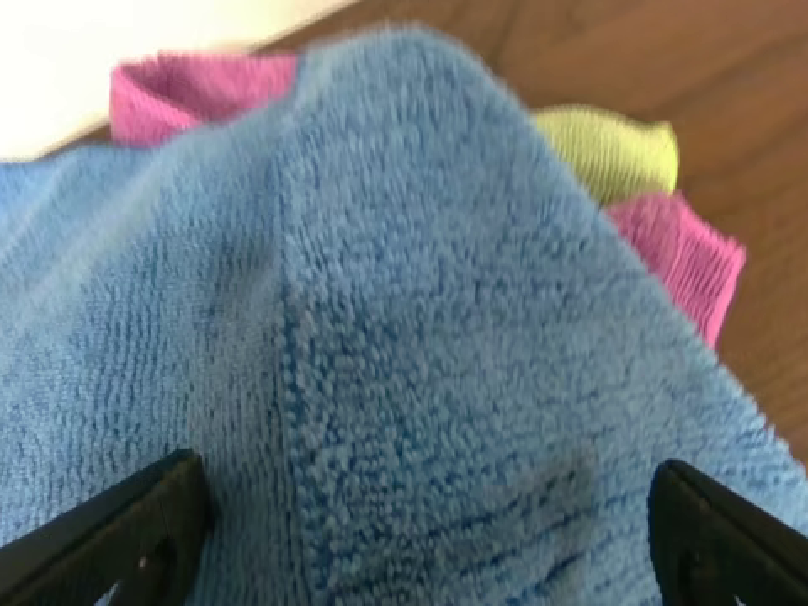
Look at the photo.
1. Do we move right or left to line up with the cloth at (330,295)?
Left
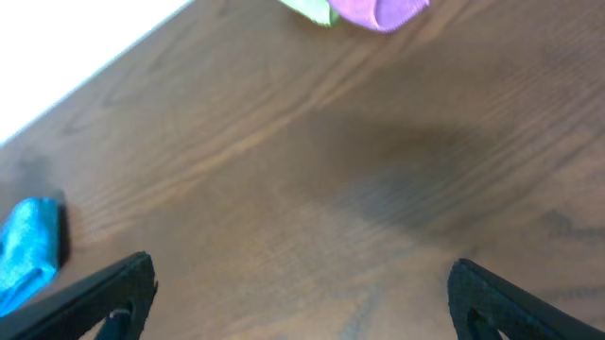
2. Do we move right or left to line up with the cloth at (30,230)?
Left
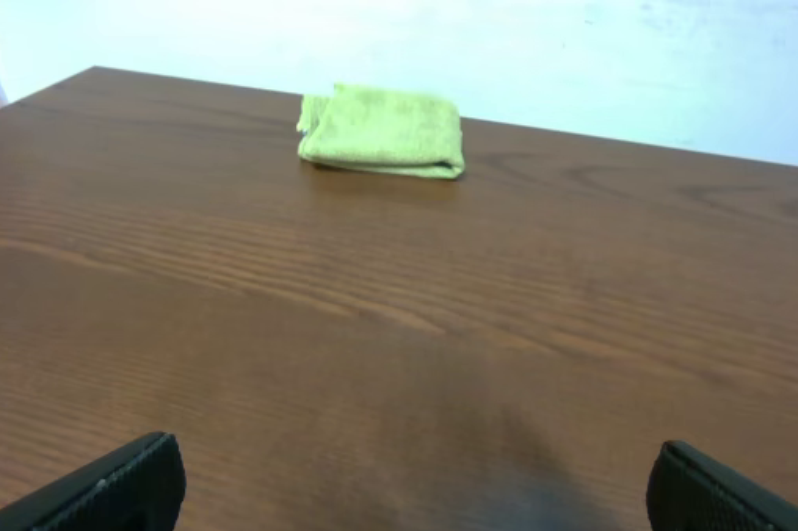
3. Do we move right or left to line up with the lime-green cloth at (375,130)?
Left
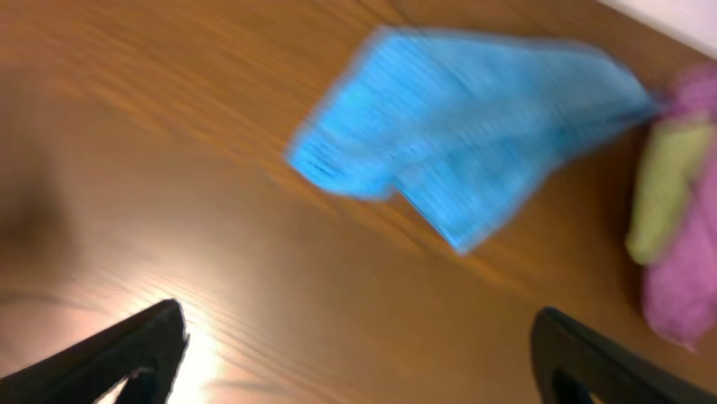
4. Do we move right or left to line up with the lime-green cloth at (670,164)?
Right
